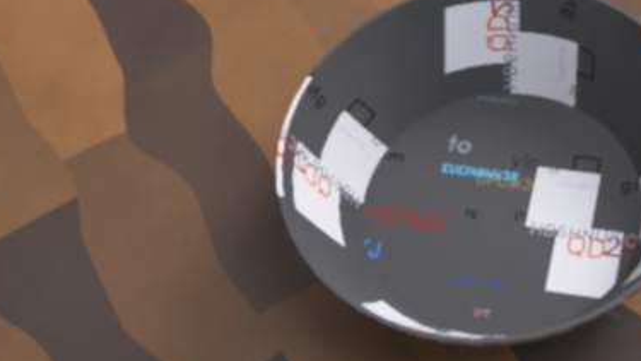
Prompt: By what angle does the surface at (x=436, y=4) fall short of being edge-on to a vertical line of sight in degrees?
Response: 20

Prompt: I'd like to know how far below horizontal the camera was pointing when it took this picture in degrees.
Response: 55

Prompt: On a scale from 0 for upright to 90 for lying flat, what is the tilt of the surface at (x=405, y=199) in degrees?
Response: 90

